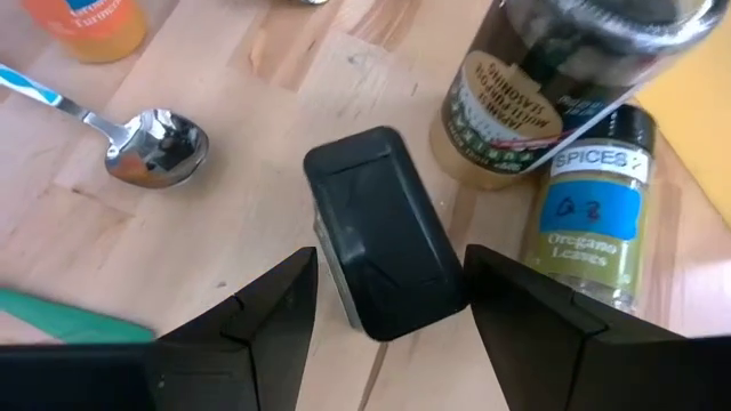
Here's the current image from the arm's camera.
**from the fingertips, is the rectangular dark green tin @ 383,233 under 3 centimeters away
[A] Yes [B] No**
A

